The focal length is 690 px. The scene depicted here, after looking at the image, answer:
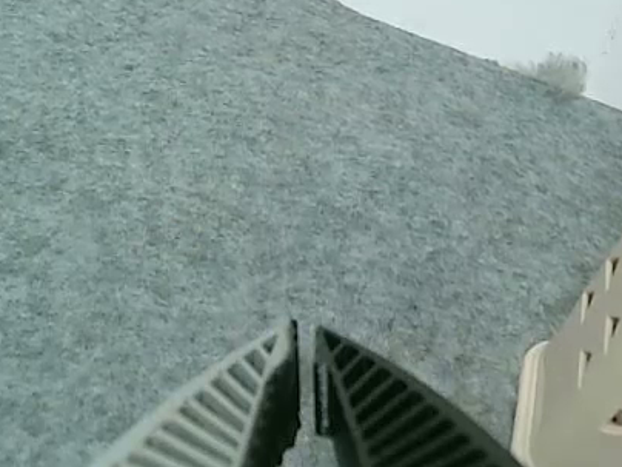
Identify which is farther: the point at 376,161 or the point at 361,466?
the point at 376,161

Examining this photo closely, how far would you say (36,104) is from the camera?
306mm

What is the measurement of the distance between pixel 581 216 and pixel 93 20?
0.259 metres

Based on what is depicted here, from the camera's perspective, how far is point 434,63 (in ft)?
1.303

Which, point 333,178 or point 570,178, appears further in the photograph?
point 570,178

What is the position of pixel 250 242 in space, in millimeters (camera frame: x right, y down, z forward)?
(-24, 4, 276)

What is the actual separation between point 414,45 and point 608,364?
0.263 meters

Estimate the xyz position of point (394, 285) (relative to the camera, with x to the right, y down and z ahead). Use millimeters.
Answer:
(33, 21, 274)

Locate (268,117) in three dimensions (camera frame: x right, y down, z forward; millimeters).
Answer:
(-20, -55, 332)

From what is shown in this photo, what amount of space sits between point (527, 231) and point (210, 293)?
14.9 cm

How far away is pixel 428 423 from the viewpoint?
0.100 metres

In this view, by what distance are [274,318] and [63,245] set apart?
0.079 meters

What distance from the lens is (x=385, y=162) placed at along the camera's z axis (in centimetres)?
32.6

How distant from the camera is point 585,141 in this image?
37.5cm

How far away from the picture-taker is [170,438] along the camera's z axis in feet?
0.326

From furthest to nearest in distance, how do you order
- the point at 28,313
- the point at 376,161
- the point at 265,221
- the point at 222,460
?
the point at 376,161 → the point at 265,221 → the point at 28,313 → the point at 222,460

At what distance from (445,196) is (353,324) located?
3.62 inches

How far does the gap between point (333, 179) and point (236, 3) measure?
14.3cm

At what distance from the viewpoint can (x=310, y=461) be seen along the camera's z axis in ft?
0.713

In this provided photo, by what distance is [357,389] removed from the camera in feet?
0.370

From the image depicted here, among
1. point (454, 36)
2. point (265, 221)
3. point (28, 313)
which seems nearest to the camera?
point (28, 313)

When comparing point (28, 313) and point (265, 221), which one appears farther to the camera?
point (265, 221)

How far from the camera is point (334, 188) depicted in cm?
30.6
